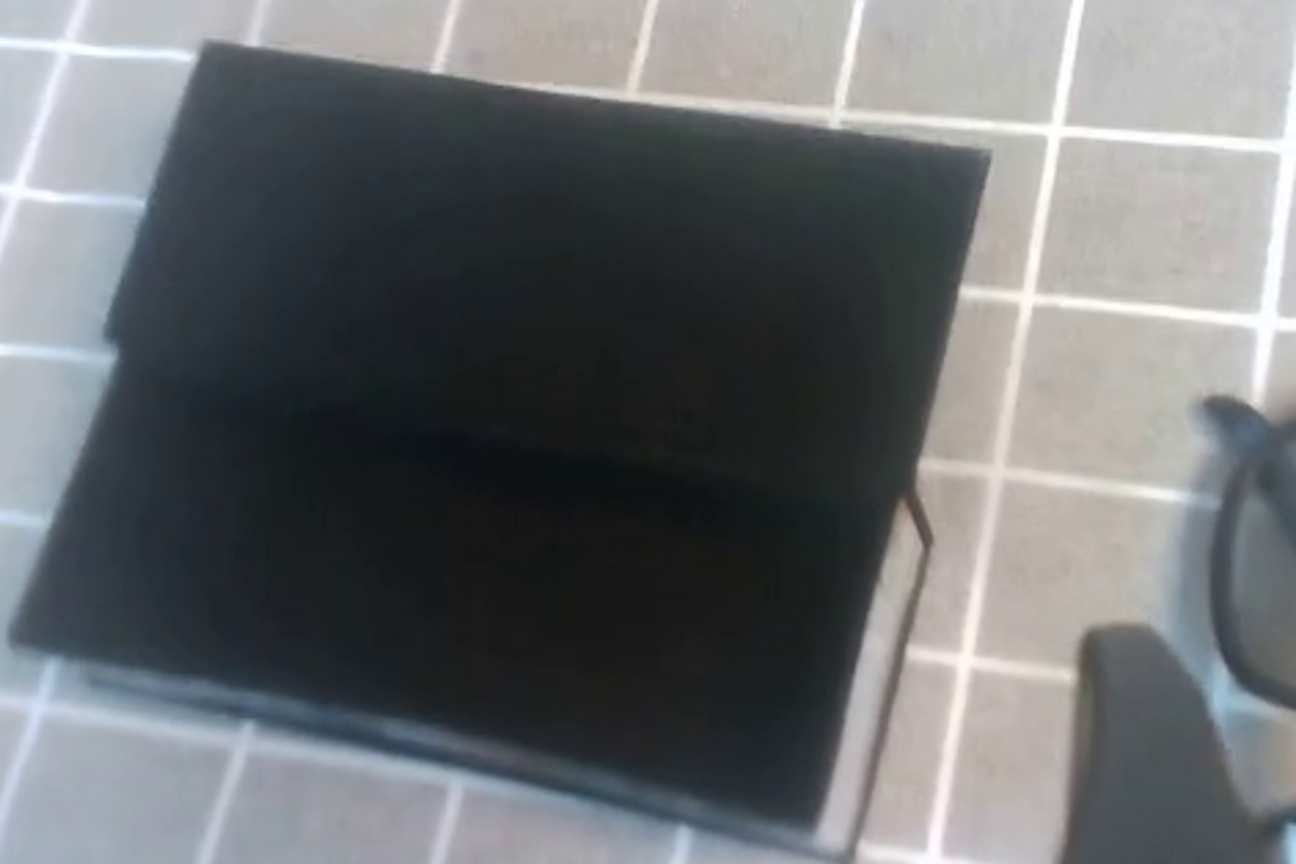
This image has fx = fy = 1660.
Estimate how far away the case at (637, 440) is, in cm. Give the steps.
Actual size: about 16.8 cm
Edges: (110, 315), (924, 509)
Size in the image = sqrt((924 - 110)^2 + (509 - 315)^2) = 837 px
Distance = focal length * actual size / size in the image = 1660 * 16.8 / 837 = 33.3 cm
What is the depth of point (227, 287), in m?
0.334
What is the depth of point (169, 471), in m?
0.327
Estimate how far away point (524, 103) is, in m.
0.336
